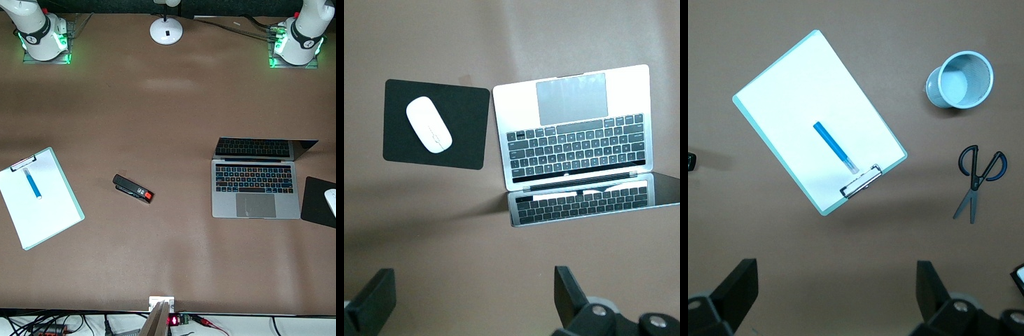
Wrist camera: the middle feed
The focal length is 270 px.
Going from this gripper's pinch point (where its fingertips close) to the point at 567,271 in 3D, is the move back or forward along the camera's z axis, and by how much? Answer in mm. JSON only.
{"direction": "back", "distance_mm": 24}

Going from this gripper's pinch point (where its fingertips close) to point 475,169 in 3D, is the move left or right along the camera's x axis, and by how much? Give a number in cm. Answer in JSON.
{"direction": "left", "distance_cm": 5.2}

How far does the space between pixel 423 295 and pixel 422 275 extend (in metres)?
0.048

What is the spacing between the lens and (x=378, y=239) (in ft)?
1.847

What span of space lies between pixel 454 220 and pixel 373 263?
20.7 cm

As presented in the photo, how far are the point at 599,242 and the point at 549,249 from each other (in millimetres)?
109

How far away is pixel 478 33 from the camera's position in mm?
510

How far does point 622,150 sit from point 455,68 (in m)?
0.367

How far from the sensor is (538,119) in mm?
538

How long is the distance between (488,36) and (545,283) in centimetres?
52.8

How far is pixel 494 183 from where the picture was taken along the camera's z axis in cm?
55.9

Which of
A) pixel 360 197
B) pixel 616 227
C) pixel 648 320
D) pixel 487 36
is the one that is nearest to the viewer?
pixel 648 320

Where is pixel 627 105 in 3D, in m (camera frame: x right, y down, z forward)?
(0.225, -0.122, 0.545)

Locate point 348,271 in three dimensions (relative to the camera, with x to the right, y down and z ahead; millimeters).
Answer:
(-364, 229, 570)

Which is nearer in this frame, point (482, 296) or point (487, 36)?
point (487, 36)

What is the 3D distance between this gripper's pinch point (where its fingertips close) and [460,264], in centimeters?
45.6

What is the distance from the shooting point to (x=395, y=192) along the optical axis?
549 millimetres

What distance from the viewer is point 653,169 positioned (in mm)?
575

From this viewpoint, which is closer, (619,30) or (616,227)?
(619,30)

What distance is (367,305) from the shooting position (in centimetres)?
11.3

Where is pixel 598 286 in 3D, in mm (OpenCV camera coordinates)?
(191, 262, 611)

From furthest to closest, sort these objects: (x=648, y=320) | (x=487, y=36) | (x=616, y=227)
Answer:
(x=616, y=227) > (x=487, y=36) > (x=648, y=320)

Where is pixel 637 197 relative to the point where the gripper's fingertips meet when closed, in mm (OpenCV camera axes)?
(211, -20, 259)

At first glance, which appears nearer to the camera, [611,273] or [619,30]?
[619,30]

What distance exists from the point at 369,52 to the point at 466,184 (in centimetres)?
31.8

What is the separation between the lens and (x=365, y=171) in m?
0.538

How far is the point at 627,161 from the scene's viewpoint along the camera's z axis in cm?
56.4
